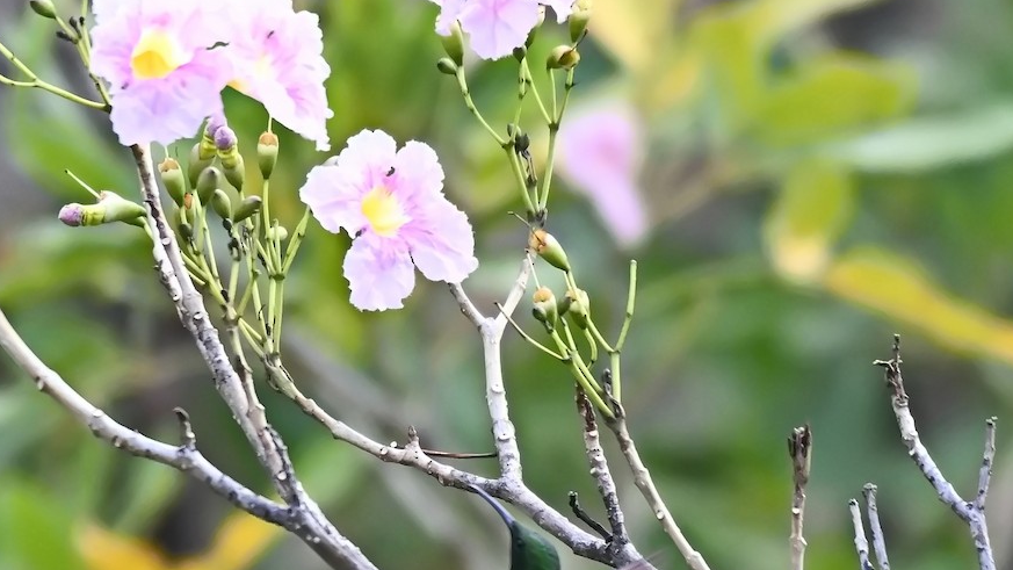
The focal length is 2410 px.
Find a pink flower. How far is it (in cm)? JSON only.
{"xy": [390, 218], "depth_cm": 80.5}
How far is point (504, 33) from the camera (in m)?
0.802
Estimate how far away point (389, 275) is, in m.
0.805
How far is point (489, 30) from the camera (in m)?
0.800
